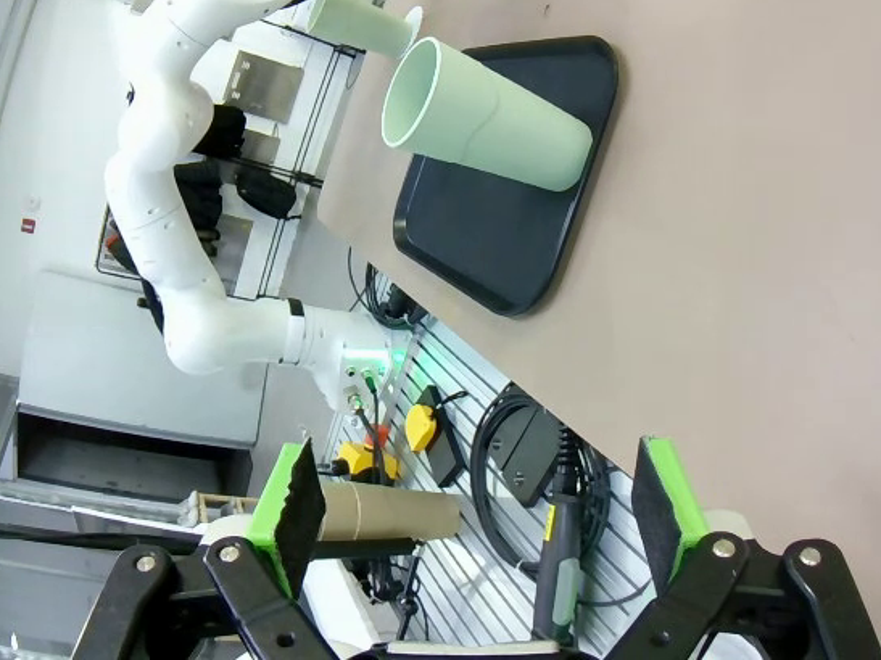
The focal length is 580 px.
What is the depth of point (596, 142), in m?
0.457
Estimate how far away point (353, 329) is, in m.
0.983
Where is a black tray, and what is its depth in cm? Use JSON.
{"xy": [488, 232], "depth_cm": 57.9}
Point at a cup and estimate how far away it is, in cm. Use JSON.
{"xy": [453, 111], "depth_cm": 39.1}
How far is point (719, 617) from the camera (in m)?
0.080
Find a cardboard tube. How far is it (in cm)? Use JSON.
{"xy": [364, 511], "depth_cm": 69.0}
